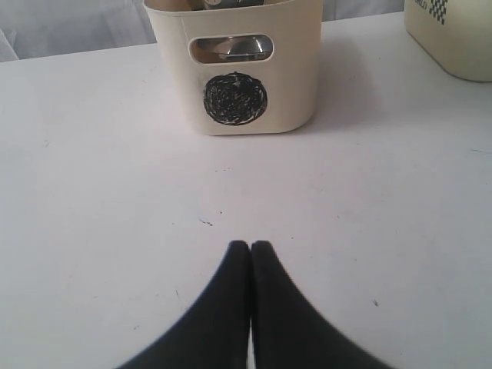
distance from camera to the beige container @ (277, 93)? 0.383 m.
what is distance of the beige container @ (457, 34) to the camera 0.446 m.
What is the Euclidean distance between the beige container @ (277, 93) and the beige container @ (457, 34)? 0.238 m.
